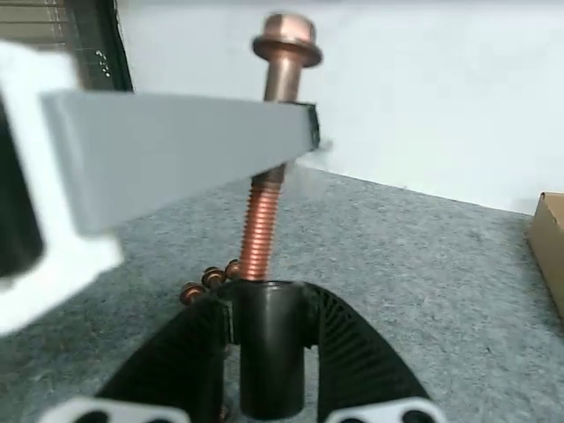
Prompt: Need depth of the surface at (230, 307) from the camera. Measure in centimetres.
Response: 10.6 cm

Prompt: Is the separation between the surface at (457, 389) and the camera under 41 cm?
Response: yes

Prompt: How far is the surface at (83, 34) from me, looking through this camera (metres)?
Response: 0.650 m

